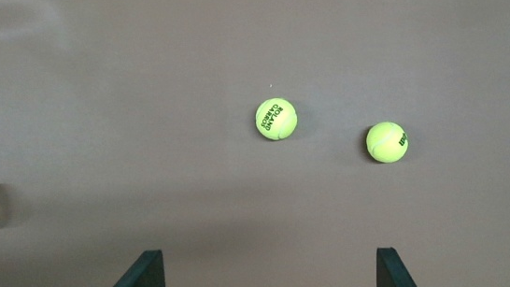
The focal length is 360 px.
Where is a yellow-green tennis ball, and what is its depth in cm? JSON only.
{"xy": [276, 115], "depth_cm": 57.6}
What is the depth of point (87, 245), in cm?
61.2
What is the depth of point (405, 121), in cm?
64.1
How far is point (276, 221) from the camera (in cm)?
62.4
